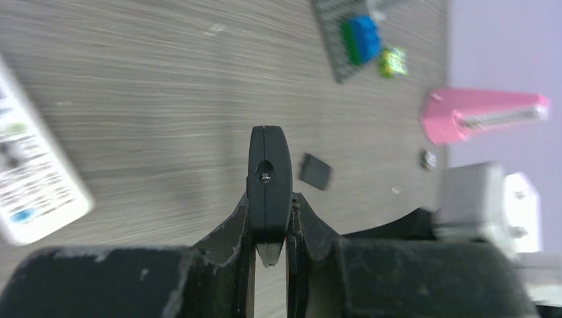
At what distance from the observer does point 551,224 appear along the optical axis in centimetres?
64.0

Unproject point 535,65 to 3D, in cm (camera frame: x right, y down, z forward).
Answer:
(57.8, -21.3, 64.2)

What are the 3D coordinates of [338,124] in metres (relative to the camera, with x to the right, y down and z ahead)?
(0.089, -0.054, 0.443)

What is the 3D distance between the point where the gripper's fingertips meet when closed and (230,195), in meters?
0.180

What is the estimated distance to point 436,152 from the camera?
69.7 cm

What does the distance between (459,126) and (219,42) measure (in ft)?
1.780

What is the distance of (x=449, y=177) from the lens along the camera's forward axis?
15.3 centimetres

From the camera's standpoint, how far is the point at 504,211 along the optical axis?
0.125 meters

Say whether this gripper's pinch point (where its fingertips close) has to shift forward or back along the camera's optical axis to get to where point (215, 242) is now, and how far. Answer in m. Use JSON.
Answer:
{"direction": "back", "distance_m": 0.070}

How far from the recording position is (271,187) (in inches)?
3.62

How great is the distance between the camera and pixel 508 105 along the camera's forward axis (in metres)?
0.541

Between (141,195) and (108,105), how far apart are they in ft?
0.273

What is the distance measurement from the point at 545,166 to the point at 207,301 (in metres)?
0.852

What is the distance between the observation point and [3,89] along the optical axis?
0.183 m

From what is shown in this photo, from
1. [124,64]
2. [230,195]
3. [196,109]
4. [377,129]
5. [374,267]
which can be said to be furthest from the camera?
[377,129]

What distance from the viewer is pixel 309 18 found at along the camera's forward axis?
39.6 cm

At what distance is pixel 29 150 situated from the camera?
0.192 meters

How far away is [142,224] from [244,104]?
0.538 ft

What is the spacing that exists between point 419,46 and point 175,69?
21.85 inches

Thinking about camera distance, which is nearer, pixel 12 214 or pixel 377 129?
pixel 12 214

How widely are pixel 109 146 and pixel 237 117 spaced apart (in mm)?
132

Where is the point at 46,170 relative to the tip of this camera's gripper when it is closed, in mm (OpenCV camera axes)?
(-161, -11, 49)

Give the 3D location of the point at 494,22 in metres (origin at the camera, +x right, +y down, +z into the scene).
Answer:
(0.522, -0.337, 0.694)

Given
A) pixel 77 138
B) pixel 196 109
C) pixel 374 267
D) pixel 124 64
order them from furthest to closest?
pixel 196 109, pixel 124 64, pixel 77 138, pixel 374 267

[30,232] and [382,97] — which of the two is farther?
[382,97]

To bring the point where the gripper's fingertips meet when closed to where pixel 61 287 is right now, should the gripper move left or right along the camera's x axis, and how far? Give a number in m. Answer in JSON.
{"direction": "left", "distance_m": 0.021}

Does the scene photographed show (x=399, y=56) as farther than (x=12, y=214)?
Yes
